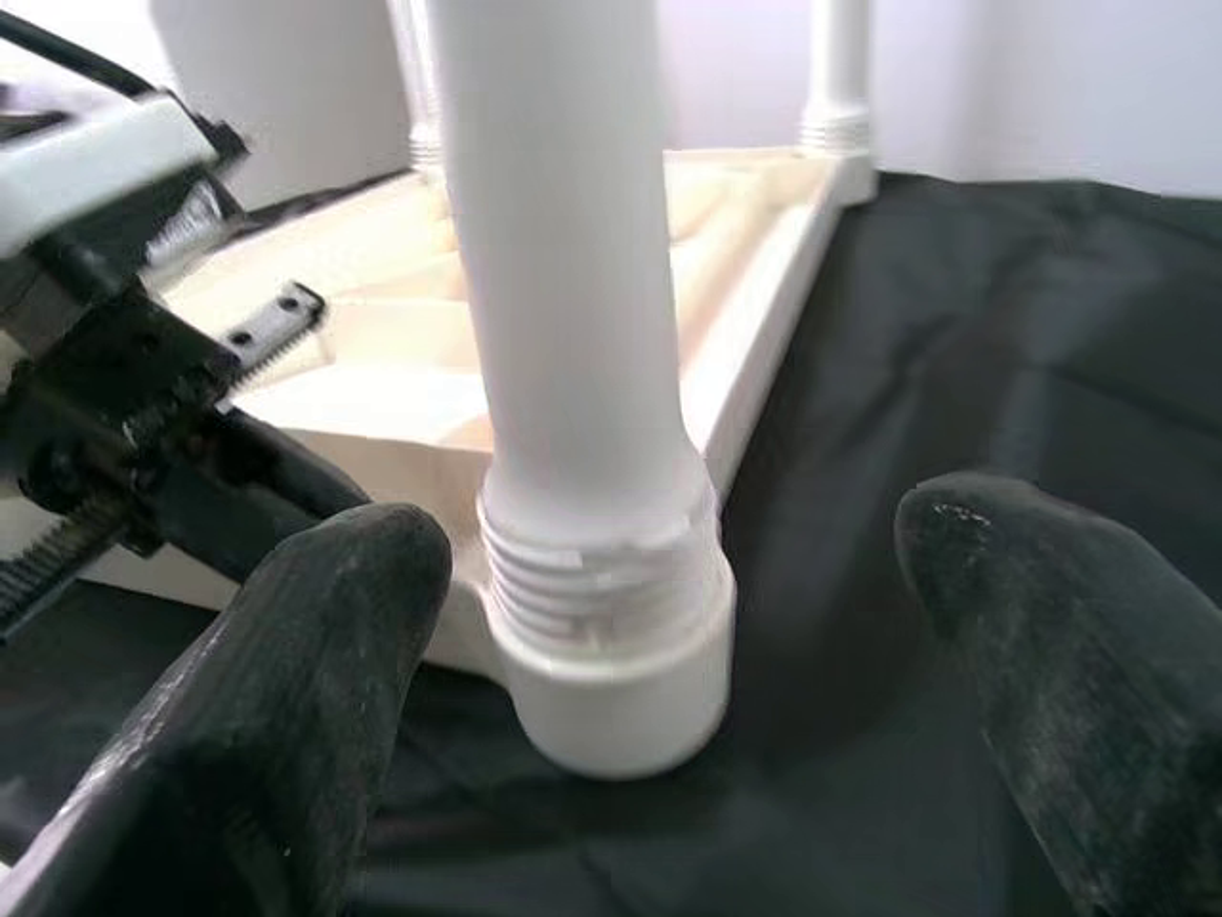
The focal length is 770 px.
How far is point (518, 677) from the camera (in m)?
0.16
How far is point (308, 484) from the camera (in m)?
0.18
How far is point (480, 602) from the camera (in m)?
0.17
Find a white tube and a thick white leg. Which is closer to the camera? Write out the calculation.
White tube: pixel (613, 581), depth ≈ 14.1 cm
Thick white leg: pixel (837, 104), depth ≈ 52.2 cm
Compare the depths: 14.1 < 52.2
Closer: white tube
